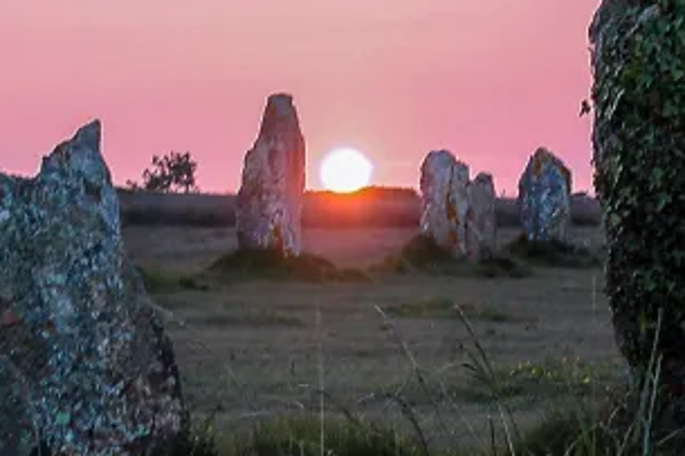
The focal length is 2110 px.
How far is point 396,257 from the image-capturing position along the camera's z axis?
37923 mm

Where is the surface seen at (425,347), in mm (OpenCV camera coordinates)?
(822, 1178, 20892)

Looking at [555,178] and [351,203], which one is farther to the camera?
[351,203]

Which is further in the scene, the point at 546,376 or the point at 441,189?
the point at 441,189

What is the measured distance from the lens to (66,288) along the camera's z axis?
935cm

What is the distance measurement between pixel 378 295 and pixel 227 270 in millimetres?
4311

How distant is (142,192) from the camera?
59.0m

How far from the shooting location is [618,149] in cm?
981

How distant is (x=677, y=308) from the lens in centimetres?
968

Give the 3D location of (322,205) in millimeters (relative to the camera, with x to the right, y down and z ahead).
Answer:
(-578, -641, 60201)

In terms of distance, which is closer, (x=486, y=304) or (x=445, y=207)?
(x=486, y=304)

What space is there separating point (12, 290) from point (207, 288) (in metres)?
21.1

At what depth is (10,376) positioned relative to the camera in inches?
361

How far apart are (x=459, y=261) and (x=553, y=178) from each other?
15.4 ft

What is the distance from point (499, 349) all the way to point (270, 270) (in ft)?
43.4

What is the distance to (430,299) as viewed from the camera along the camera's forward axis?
2734cm

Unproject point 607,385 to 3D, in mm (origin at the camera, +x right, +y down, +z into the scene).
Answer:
(1319, 783, 10536)

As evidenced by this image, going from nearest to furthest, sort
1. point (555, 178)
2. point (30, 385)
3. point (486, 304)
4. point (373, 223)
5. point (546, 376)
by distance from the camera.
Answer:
point (30, 385), point (546, 376), point (486, 304), point (555, 178), point (373, 223)

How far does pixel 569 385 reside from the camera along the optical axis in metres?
9.26

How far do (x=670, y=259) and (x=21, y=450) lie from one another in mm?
3063

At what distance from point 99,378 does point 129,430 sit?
261mm

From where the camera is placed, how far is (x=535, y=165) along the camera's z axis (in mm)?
40986

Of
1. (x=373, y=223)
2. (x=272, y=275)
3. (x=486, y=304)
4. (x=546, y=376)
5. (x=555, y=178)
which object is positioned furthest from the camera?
(x=373, y=223)
